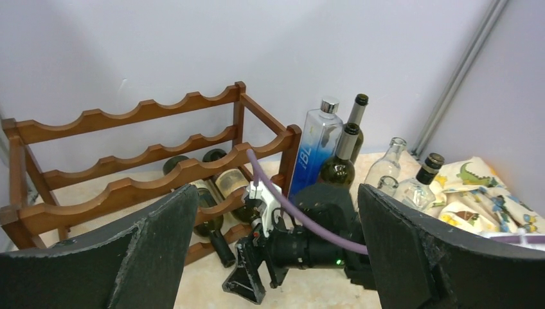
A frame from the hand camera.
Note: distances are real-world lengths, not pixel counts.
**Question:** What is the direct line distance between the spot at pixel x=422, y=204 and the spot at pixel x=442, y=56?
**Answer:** Approx. 54.9 cm

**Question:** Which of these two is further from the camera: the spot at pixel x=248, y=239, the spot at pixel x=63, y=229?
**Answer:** The spot at pixel x=63, y=229

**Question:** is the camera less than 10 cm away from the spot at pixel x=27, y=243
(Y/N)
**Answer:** N

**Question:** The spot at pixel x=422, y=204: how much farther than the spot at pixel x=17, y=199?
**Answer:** Approx. 16.5 cm

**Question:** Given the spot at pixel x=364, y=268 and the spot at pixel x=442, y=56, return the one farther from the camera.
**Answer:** The spot at pixel x=442, y=56

